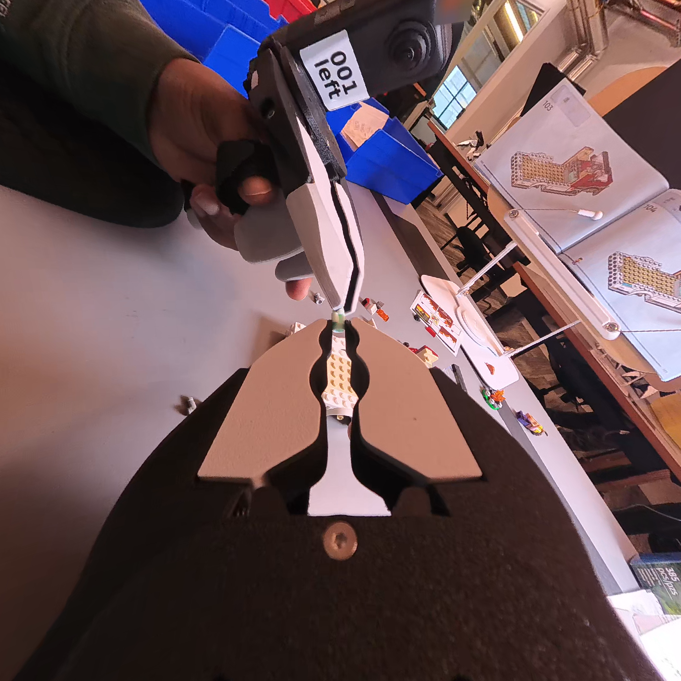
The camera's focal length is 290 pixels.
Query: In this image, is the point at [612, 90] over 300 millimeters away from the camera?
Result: yep
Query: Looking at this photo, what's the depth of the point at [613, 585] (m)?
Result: about 0.335 meters
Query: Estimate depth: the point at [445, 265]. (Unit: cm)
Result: about 64.5 centimeters
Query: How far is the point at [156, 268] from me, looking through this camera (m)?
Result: about 0.198 meters
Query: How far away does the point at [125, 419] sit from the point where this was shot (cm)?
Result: about 14.2 centimeters
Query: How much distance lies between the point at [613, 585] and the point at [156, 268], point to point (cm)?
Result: about 57.7 centimeters
